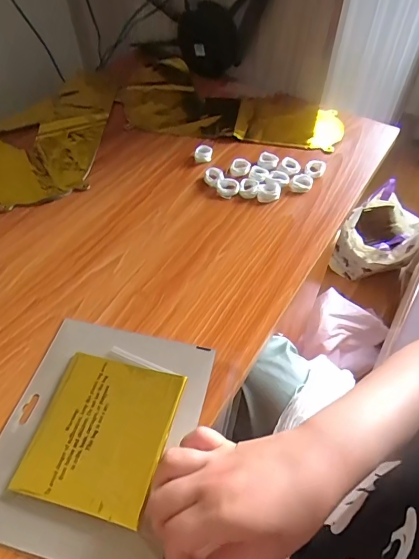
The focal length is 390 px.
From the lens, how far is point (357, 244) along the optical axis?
1.27 metres

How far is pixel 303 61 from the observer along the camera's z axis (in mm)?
743

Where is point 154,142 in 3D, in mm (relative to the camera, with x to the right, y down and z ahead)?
(-84, -209, 594)

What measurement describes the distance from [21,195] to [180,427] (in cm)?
39.4

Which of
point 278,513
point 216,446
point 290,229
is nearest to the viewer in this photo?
point 278,513

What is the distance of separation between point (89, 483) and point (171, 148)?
448 mm

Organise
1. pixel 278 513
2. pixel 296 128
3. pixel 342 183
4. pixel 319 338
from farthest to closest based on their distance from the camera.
pixel 319 338 → pixel 296 128 → pixel 342 183 → pixel 278 513

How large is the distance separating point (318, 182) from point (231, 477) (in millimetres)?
408

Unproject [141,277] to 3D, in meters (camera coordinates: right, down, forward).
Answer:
(-0.077, -0.003, 0.441)

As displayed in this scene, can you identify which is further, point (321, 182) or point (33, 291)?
point (321, 182)

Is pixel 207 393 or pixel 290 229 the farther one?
pixel 290 229

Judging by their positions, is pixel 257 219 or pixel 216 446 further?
pixel 257 219

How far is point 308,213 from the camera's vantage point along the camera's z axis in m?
0.51

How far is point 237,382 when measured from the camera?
372 millimetres

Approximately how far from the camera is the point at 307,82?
0.84 meters

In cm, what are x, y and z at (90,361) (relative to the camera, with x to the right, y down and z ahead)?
(-11.4, 7.9, 37.5)

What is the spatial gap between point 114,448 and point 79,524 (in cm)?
5.6

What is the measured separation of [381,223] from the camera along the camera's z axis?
1.47 metres

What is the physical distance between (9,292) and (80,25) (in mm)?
695

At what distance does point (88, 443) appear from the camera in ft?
1.07

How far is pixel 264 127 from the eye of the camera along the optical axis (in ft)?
2.32

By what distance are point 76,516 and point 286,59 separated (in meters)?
0.81

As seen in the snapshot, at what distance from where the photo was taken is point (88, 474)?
0.31 meters
